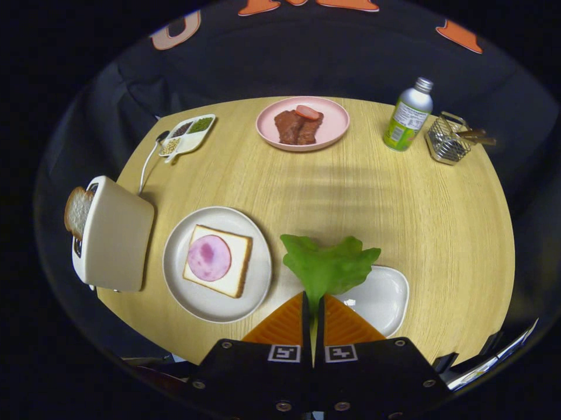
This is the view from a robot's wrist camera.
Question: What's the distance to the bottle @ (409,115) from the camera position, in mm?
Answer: approx. 234 mm

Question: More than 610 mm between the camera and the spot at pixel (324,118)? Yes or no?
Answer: no

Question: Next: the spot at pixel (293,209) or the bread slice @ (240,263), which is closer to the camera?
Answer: the bread slice @ (240,263)

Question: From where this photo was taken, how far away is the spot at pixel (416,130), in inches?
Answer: approx. 10.1 in

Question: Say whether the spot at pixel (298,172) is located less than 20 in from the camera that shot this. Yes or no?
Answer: yes

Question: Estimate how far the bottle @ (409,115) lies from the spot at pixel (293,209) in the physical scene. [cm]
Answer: approx. 27.9 cm

